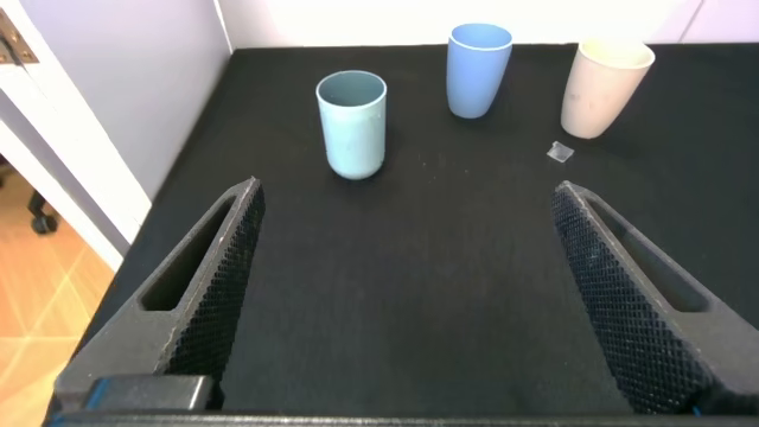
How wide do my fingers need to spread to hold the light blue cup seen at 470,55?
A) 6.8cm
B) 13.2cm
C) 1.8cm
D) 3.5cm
A
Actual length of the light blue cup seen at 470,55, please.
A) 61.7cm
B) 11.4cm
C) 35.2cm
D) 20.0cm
B
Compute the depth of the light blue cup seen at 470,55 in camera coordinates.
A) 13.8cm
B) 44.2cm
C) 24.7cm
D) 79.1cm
B
